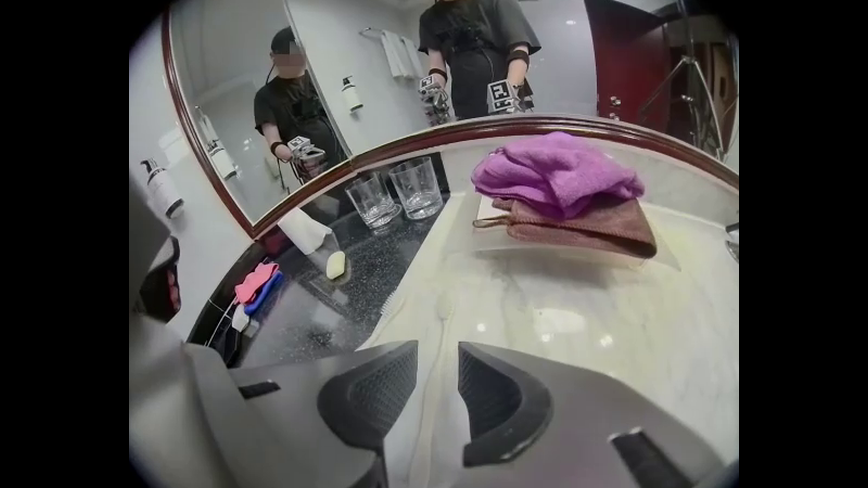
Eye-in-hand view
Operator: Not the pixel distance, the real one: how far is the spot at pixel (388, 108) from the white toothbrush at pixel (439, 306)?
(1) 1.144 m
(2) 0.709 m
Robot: (1)
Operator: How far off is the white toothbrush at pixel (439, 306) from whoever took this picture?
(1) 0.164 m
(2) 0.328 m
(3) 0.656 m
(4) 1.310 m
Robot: (1)
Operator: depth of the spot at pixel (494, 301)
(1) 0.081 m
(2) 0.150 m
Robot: (2)
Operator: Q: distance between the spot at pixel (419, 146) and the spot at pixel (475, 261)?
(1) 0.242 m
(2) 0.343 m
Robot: (1)
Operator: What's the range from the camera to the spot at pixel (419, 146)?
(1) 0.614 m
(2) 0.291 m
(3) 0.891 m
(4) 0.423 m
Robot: (2)
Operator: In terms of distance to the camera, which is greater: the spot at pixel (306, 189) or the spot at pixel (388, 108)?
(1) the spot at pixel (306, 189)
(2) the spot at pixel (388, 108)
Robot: (2)
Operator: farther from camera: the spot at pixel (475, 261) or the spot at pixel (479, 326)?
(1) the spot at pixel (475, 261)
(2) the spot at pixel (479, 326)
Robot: (1)
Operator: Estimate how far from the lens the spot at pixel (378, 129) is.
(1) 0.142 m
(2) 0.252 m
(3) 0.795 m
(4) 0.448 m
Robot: (3)
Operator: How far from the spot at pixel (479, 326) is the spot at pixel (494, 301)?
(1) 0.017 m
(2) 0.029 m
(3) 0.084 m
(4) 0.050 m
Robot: (2)
